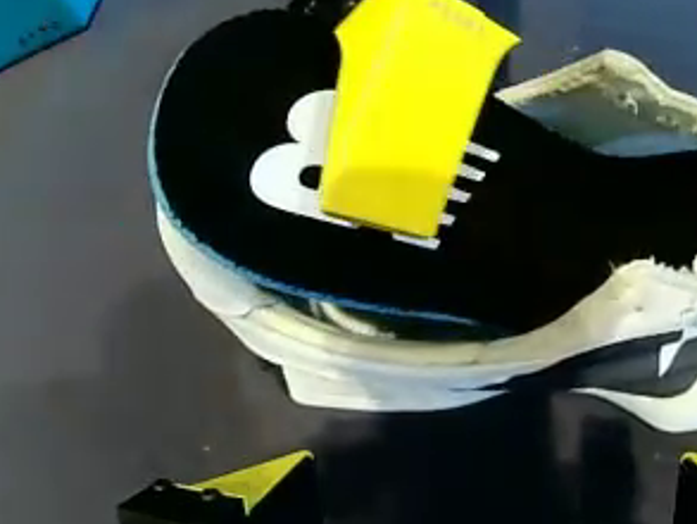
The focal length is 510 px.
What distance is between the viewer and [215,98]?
0.08 meters

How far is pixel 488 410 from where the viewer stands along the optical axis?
7.53 inches

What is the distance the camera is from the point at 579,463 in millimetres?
177

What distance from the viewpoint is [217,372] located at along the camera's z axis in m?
0.22

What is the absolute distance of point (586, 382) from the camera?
0.433 feet

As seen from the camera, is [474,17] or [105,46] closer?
[474,17]

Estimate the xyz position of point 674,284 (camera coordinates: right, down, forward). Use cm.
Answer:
(6.8, 0.5, 9.0)

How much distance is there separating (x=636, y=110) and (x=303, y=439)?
17.5 cm

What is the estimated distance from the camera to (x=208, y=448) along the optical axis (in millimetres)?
213

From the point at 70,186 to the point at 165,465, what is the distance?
0.17 meters

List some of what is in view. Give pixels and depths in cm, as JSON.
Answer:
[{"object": "insole", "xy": [255, 165], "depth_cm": 8.5}]

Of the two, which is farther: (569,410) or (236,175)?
(569,410)

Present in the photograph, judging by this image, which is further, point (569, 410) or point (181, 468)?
point (181, 468)

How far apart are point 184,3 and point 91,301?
0.20 metres

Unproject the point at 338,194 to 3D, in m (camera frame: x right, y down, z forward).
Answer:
(-0.002, -0.011, 0.082)

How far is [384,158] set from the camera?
8.0cm

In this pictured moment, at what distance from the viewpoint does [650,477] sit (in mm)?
167

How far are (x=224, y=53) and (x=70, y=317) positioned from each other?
0.22 m
